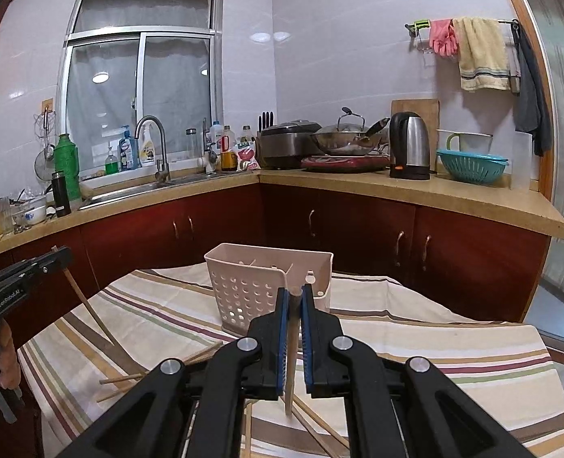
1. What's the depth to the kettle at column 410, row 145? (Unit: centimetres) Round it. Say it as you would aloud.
sixty-nine centimetres
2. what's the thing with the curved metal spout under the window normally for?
It's a faucet, used for running water into the sink.
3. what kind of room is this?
A kitchen
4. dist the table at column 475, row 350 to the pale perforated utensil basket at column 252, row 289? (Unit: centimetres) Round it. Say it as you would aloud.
thirty-eight centimetres
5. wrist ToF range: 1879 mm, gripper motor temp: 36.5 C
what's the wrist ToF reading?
1879 mm
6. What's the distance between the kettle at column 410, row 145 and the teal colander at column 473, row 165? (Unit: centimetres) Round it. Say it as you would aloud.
twenty-four centimetres
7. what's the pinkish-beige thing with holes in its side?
It's a perforated utensil holder with compartments.
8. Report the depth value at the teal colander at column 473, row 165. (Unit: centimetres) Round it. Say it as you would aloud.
sixty-three centimetres
